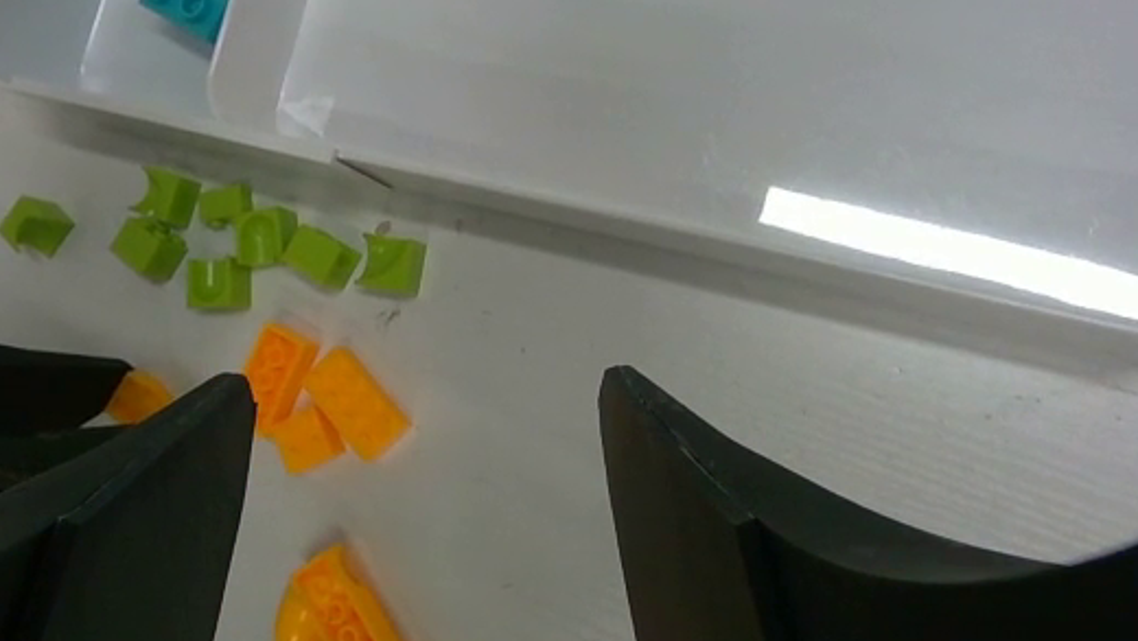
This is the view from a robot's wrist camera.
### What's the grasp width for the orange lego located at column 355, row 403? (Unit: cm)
around 1.7 centimetres

